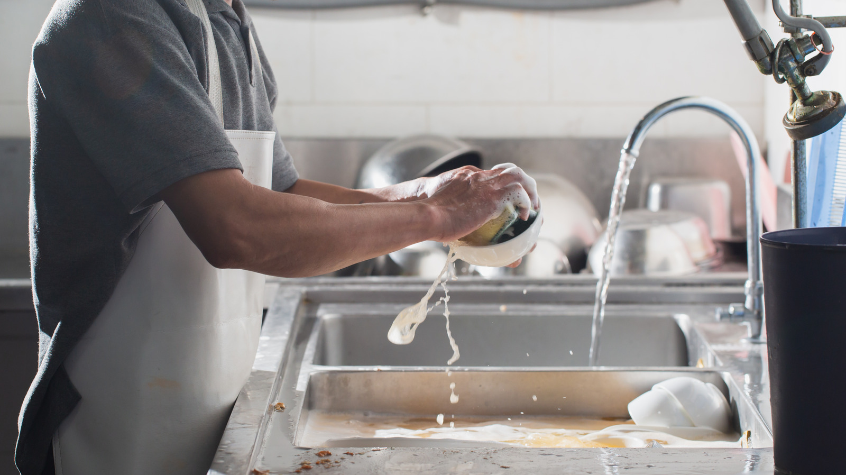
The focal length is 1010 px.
The 3D distance between the metal pipe at (753, 208) and the white bowl at (682, 405) comes to 0.32 m.
The real-world distance between the point at (617, 383) and the stainless steel pot at (658, 245) is approximately 0.50 m.
Given the metal pipe at (753, 208) and the stainless steel pot at (658, 245), the farther one from the lens is the stainless steel pot.
The depth of the white bowl at (682, 405) is 1.19 m.
Measured from the camera, the farther of the point at (105, 288) and the point at (514, 127) is the point at (514, 127).
In this image, the depth of the point at (18, 14) is roughly 2.17 m.
The photo places the point at (617, 383) at a depth of 1.27 m.
